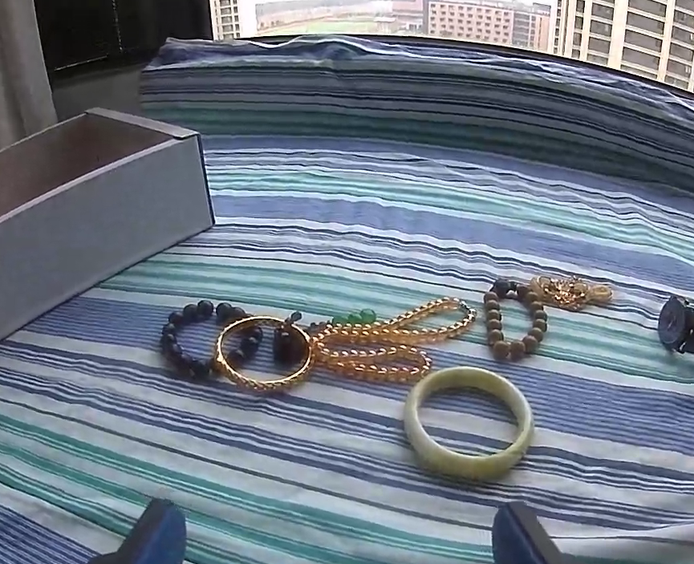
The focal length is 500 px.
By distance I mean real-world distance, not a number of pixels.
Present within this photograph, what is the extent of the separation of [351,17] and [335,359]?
71.5 cm

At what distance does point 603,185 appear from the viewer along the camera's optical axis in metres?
0.586

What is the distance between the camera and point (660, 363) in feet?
1.050

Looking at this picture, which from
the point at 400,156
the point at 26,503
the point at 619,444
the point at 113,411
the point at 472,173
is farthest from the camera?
the point at 400,156

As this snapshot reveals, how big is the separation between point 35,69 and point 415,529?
0.994 m

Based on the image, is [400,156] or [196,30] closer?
[400,156]

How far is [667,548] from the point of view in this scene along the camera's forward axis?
0.643ft

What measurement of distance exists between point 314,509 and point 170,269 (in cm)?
27.7

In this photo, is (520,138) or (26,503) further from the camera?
(520,138)

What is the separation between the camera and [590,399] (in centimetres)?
29.4

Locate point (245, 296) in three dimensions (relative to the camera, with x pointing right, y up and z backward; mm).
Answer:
(-82, -11, -392)

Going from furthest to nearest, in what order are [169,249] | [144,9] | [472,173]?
[144,9]
[472,173]
[169,249]

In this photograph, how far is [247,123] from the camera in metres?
0.743

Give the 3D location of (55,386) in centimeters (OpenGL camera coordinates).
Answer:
(-21.5, -6.9, -31.3)

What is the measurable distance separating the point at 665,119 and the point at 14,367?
813 mm

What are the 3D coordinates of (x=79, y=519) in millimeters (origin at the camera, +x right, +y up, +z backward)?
(-153, -128, -225)

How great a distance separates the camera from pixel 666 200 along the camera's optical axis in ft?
1.853

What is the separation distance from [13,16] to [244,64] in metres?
0.489

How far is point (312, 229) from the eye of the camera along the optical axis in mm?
478

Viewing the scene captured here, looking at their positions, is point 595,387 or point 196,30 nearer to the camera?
point 595,387

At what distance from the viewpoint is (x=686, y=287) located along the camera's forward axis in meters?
0.402

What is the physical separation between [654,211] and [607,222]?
0.334 ft

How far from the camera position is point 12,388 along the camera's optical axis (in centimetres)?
31.2
